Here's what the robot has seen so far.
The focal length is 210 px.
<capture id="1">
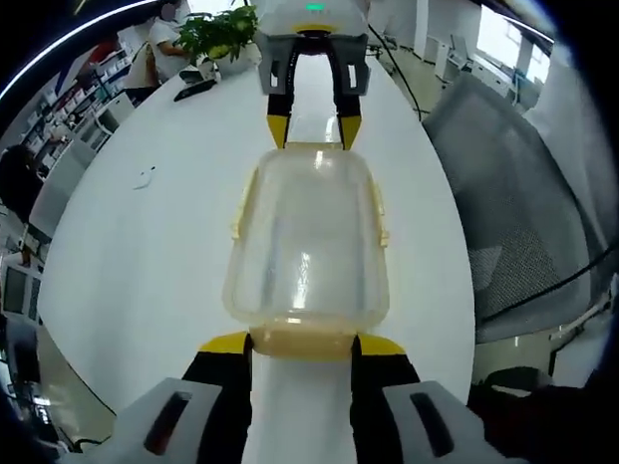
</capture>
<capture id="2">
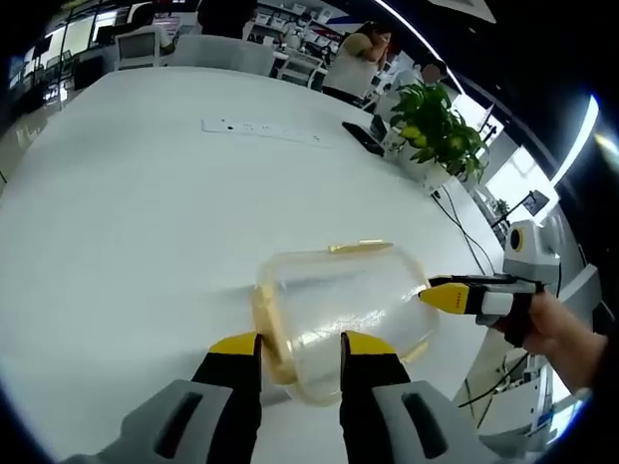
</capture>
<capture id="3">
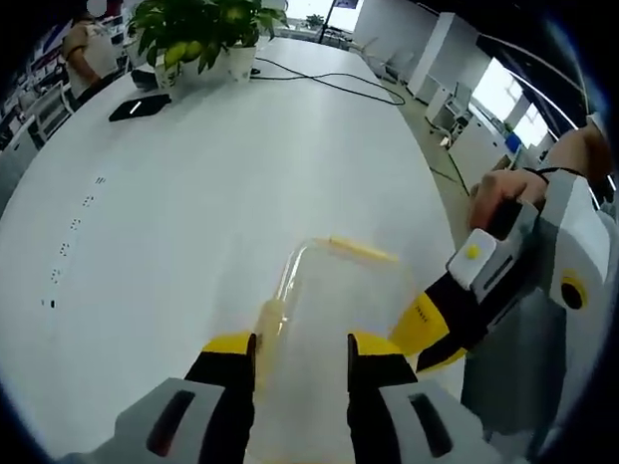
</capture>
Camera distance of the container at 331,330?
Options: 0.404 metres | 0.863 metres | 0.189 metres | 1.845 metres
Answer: 0.189 metres
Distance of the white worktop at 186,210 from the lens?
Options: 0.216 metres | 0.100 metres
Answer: 0.216 metres
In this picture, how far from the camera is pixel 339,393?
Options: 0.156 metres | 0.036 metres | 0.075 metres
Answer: 0.156 metres
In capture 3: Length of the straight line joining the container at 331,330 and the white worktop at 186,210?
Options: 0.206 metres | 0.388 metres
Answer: 0.206 metres
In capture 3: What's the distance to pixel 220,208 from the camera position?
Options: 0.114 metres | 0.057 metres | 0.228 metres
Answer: 0.228 metres
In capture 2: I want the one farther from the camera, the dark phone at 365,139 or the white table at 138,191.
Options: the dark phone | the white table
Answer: the dark phone
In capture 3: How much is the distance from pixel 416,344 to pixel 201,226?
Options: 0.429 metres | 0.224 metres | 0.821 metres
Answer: 0.224 metres
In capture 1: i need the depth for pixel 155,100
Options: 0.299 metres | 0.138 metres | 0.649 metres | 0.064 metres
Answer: 0.649 metres
